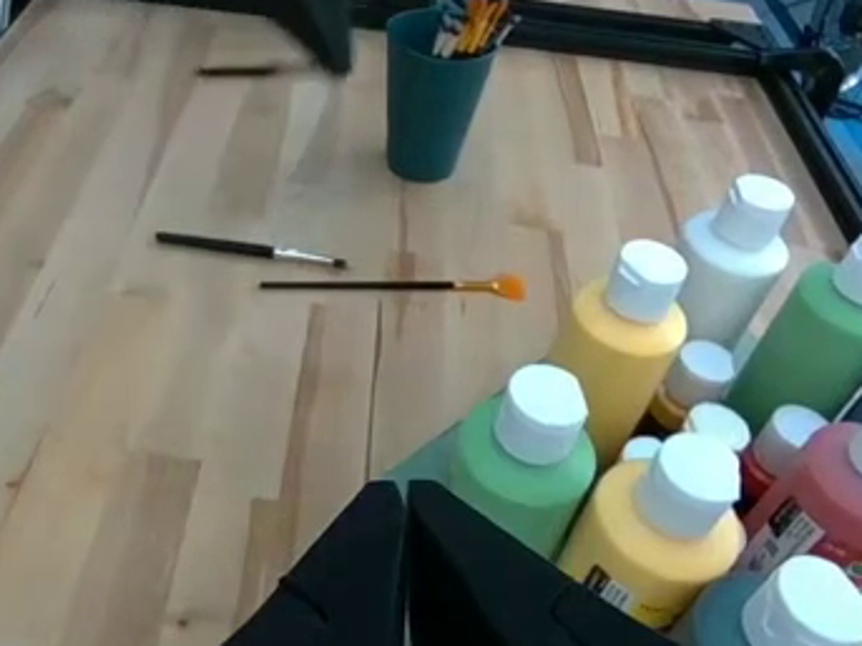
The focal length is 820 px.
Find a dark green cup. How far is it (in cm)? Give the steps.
Pixel: (433, 86)
Endpoints: (388, 94), (481, 94)
Span in the image = 481 - 388 = 93 px
Real span ≈ 6.6 cm
Distance = focal length * real span / span in the image = 820 * 6.6 / 93 = 58.2 cm
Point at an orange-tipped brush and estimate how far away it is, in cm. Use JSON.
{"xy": [506, 285], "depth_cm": 55.8}
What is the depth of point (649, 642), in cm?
6.5
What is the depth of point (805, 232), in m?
0.634
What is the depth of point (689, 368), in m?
0.372
